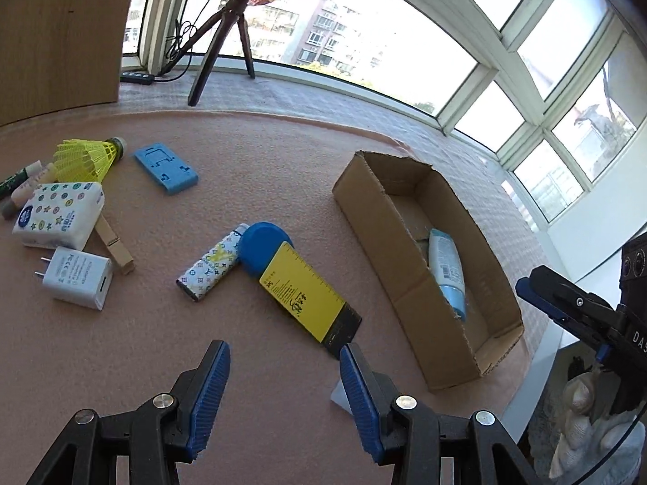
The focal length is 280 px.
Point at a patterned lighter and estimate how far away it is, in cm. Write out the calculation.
Position in the image: (209, 269)
Edges: (209, 251), (228, 271)
Apparent size = √((228 − 209)² + (271 − 251)²) = 28 px
Real size ≈ 2.2 cm
Distance from the camera = focal length × real size ÷ apparent size = 280 × 2.2 ÷ 28 = 22.0 cm
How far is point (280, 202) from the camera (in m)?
0.284
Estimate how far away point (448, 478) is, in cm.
18.6
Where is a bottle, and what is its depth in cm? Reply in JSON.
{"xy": [446, 268], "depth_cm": 28.0}
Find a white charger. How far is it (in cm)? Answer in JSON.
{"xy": [77, 276], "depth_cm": 15.2}
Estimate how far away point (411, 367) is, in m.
0.238
